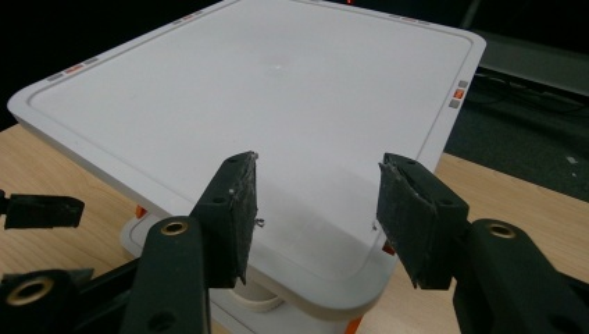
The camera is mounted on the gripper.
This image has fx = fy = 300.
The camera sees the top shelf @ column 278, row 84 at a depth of 20.4 cm.
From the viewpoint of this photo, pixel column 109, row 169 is 14.4 cm away.
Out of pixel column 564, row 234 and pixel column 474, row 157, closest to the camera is pixel column 564, row 234.
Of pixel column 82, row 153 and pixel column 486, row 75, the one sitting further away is pixel column 486, row 75.
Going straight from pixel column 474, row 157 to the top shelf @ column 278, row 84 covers 131.4 cm.
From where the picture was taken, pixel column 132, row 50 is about 24.0 cm away.
